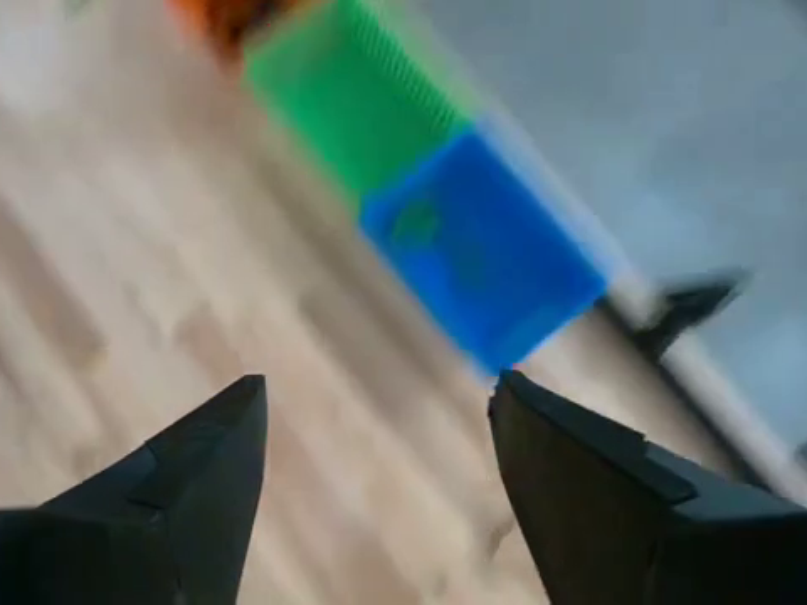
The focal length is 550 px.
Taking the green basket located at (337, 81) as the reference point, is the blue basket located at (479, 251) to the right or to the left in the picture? right
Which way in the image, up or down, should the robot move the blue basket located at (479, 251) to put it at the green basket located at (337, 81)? up
